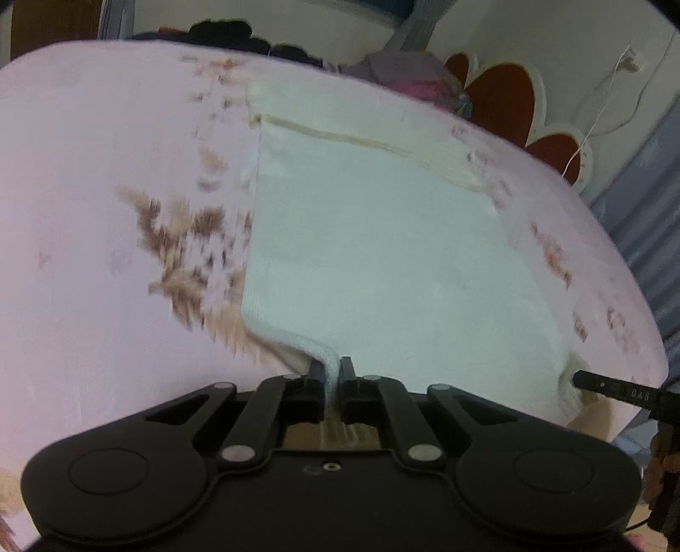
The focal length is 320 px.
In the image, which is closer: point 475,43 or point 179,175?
point 179,175

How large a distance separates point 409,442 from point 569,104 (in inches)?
68.02

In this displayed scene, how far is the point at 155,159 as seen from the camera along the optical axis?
9.64 inches

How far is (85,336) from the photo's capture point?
141 millimetres

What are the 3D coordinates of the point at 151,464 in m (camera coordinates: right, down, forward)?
(-0.037, 0.037, 0.050)

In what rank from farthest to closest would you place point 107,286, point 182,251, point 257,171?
1. point 257,171
2. point 182,251
3. point 107,286

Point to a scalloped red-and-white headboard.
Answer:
(502, 101)

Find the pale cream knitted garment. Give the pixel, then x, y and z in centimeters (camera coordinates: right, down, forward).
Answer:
[382, 254], at (4.4, -2.9, 27.7)

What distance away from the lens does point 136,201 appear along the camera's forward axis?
0.210 meters

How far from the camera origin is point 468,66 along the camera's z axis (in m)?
1.509

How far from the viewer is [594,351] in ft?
1.163

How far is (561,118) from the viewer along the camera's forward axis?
1056mm

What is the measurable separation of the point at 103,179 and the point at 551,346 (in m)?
0.495

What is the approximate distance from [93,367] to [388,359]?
0.188m

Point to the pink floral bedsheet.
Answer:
(106, 212)

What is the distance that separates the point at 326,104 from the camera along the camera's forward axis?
455 millimetres

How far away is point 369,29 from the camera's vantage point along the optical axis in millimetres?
1540

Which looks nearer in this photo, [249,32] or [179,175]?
[179,175]

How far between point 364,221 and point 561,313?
0.322 m

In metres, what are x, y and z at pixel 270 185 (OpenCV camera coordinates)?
(-0.057, -0.094, 0.279)
